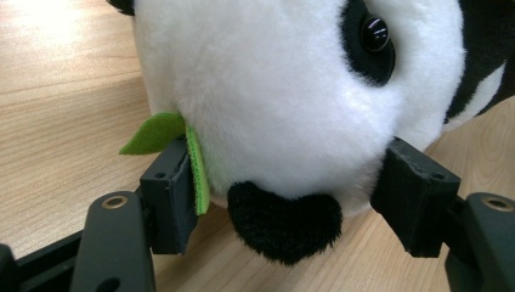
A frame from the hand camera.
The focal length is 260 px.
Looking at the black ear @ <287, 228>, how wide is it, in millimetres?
roughly 18 millimetres

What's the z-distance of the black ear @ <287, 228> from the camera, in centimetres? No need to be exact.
I'd estimate 8 centimetres.

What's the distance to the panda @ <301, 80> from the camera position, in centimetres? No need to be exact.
The panda @ <301, 80> sits about 8 centimetres away.

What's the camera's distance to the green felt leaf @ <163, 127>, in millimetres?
I'd say 92 millimetres.

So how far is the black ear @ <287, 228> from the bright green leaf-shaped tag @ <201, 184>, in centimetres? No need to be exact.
Roughly 3 centimetres in a straight line.

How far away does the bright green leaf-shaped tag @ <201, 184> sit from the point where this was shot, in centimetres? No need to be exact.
8 centimetres.

